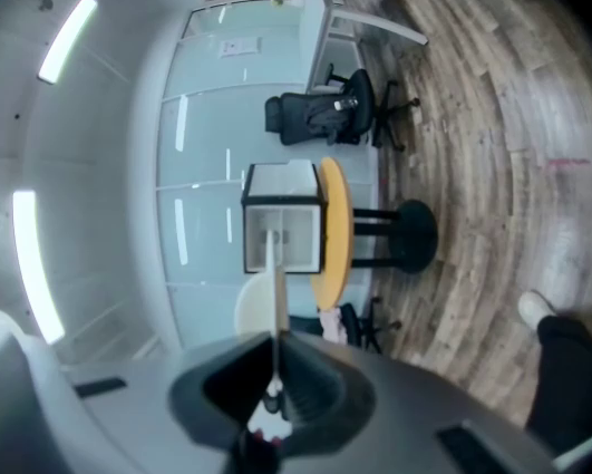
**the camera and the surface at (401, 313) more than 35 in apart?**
Yes.

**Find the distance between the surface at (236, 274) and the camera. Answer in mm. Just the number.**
1590

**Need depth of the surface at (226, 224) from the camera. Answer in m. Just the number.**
1.52

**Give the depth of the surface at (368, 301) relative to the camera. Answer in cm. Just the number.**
163

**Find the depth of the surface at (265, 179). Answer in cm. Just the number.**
97

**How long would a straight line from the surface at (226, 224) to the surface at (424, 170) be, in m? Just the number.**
1.67

